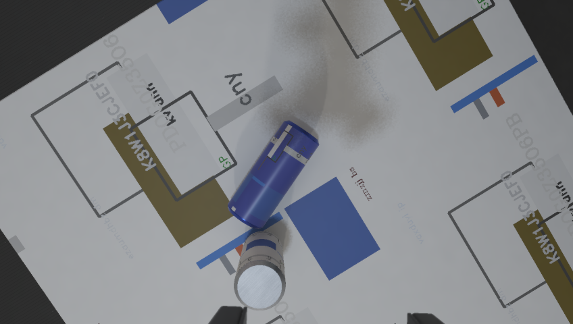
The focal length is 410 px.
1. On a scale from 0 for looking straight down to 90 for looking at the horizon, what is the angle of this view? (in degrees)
approximately 4°
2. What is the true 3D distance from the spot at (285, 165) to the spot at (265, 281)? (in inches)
approximately 6 inches
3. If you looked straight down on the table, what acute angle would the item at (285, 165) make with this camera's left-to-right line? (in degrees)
approximately 56°
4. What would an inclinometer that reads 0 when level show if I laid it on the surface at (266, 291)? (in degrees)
approximately 0°
